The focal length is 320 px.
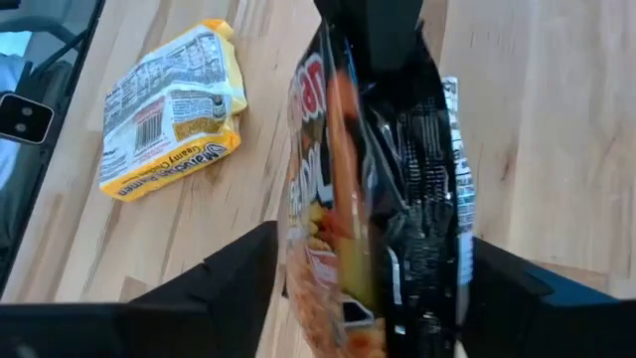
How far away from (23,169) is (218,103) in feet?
1.012

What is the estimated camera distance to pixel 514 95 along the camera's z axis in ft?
0.542

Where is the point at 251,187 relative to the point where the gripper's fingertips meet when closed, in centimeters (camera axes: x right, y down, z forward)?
(-6.1, -1.3, 11.6)

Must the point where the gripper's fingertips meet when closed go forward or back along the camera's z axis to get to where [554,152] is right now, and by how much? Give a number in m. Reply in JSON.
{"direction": "forward", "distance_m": 0.043}

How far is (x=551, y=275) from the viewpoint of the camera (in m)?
0.069

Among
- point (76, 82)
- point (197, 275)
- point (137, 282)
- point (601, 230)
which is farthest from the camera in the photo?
point (76, 82)

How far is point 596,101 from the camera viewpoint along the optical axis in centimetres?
14.9

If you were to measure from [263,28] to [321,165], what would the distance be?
21.5 cm

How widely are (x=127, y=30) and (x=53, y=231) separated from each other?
0.736 ft

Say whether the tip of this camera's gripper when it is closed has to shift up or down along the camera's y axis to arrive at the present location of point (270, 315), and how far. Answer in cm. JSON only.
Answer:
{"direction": "down", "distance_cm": 6.4}

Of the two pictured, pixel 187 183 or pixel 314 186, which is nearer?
pixel 314 186

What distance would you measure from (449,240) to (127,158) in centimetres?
24.5

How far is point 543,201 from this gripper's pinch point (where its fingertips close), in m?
0.100

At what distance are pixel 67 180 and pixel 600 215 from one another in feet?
1.419

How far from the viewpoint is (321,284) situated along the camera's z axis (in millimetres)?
88

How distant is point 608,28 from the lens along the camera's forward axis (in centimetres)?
15.4

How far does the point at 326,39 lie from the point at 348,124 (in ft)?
0.074

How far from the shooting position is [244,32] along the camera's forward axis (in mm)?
266

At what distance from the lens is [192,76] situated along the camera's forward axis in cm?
24.5

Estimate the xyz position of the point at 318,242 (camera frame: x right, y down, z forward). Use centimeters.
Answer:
(-0.2, 1.7, 8.7)

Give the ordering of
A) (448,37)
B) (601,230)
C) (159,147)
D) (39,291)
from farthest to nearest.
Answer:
(39,291) → (159,147) → (448,37) → (601,230)

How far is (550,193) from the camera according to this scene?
0.149 meters

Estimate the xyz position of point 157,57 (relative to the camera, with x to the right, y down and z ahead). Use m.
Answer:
(-0.137, -0.100, 0.262)

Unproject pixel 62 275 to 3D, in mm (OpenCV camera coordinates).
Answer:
(-244, 90, 296)

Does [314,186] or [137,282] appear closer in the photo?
[314,186]

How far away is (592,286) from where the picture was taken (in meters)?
0.135
